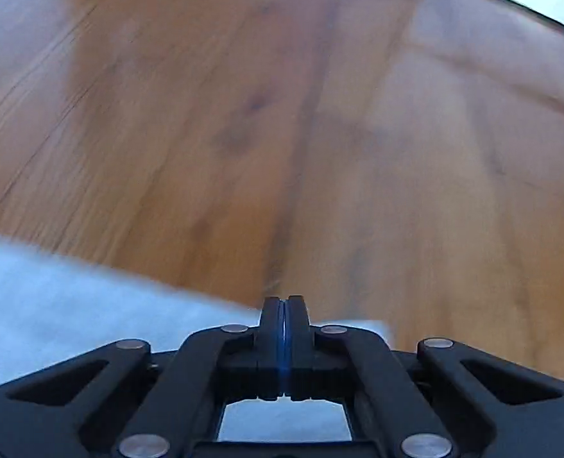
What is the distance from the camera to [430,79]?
362 mm

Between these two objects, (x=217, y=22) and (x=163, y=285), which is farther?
(x=217, y=22)

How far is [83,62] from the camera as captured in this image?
0.277 metres

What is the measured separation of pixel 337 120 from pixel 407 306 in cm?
13.4

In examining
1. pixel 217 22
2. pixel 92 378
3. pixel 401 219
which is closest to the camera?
pixel 92 378

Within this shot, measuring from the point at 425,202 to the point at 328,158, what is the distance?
0.060m

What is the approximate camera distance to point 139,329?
173 millimetres

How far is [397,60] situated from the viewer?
36.8cm

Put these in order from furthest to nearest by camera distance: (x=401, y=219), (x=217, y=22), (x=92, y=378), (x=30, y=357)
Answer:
(x=217, y=22) > (x=401, y=219) > (x=30, y=357) > (x=92, y=378)

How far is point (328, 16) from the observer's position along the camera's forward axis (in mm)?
396

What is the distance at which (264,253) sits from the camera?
213mm

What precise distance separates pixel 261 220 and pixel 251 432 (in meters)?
0.102

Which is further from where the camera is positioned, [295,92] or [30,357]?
[295,92]

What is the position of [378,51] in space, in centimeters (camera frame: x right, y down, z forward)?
(8.1, -14.6, 37.1)

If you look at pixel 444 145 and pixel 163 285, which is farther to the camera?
pixel 444 145

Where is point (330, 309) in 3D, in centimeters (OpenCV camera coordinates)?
(2.0, 3.4, 20.1)

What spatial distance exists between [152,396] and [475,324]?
181mm

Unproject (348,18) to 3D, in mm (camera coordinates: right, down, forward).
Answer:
(62, -193, 406)

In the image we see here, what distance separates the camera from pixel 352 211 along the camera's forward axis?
242mm

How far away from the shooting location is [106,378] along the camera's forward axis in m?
0.075

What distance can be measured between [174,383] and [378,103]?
279 millimetres

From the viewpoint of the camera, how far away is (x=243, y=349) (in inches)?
3.83
